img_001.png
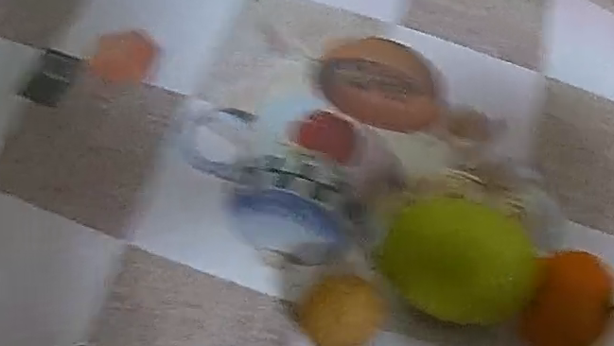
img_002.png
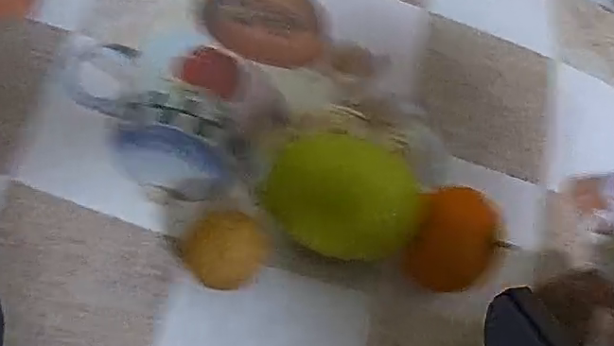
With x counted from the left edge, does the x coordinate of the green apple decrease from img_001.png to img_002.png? yes
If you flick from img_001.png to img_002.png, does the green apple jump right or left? left
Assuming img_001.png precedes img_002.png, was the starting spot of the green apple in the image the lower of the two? yes
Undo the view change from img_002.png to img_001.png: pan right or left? right
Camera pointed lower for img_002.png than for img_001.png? yes
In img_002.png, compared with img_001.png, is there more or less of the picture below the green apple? more
